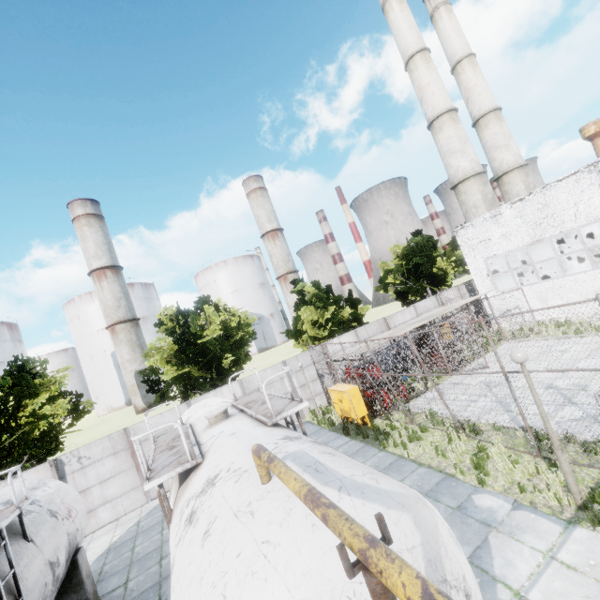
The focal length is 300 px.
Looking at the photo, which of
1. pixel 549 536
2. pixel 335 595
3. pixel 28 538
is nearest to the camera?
pixel 335 595

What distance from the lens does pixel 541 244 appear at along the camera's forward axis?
1027 inches

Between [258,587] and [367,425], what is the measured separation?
12697 millimetres

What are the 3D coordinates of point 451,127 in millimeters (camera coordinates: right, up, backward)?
(13280, 15171, -26312)

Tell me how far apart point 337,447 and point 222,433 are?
8352 mm

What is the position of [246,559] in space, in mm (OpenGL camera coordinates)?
(-463, -2226, -2576)

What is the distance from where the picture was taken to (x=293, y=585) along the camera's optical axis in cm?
236

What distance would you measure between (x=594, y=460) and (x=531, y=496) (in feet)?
6.39

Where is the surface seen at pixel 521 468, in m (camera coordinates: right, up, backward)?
(5.61, -4.26, -7.59)

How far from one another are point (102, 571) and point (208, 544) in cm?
1148

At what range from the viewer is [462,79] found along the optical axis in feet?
100

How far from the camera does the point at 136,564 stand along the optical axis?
9992 mm

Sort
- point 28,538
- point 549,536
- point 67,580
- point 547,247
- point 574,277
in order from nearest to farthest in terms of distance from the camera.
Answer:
point 549,536 → point 28,538 → point 67,580 → point 574,277 → point 547,247

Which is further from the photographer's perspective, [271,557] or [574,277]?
[574,277]

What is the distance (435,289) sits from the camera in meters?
26.9

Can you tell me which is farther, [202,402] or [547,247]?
[547,247]

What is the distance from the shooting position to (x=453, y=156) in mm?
26484

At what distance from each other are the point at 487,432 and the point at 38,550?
497 inches

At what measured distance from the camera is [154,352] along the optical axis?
18812mm

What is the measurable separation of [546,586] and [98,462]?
55.1 feet

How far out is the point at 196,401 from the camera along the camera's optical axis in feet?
53.5

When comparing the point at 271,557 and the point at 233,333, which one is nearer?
the point at 271,557

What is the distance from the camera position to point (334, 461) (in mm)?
3697
